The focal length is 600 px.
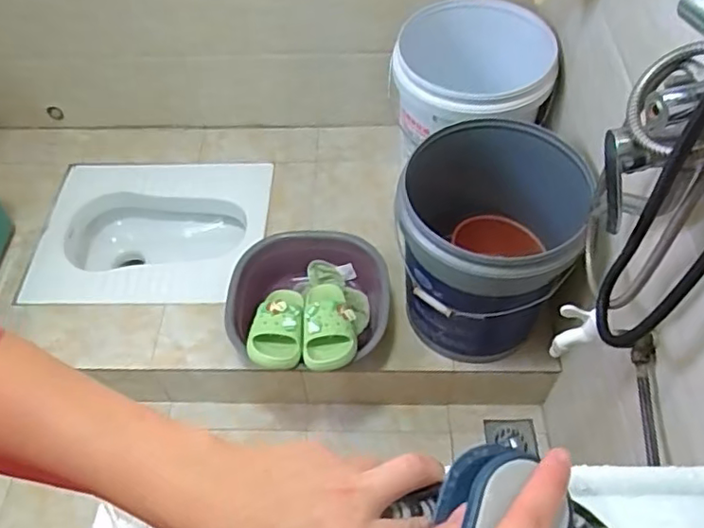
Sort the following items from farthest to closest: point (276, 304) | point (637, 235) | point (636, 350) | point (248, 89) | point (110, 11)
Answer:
1. point (248, 89)
2. point (110, 11)
3. point (276, 304)
4. point (636, 350)
5. point (637, 235)

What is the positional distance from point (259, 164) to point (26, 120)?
624 mm

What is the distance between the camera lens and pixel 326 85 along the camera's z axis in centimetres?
144.8

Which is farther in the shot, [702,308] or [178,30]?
[178,30]

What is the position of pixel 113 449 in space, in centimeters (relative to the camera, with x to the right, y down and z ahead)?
(-11.1, 8.6, 27.9)

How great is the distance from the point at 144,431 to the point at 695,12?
540mm

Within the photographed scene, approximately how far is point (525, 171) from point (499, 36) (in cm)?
29.4

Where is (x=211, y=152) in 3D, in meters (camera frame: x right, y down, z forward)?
(-0.369, -0.292, 1.581)

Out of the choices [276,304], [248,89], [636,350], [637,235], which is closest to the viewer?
[637,235]

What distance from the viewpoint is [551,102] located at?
1117mm

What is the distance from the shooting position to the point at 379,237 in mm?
1337

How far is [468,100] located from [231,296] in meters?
0.576

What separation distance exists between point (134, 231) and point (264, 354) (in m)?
0.637

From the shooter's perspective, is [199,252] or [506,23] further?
[199,252]

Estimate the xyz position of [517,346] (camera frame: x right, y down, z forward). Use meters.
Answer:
(0.312, 0.157, 1.139)

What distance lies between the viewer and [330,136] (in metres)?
1.551

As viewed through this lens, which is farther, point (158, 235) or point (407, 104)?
point (158, 235)

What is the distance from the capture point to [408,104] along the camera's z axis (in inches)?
46.97

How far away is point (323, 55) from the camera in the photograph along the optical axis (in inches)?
54.19

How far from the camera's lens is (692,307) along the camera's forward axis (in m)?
0.679

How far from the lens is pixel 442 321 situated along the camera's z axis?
1.033 metres

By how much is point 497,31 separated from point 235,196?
0.710m

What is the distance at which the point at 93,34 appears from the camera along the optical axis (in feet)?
4.420
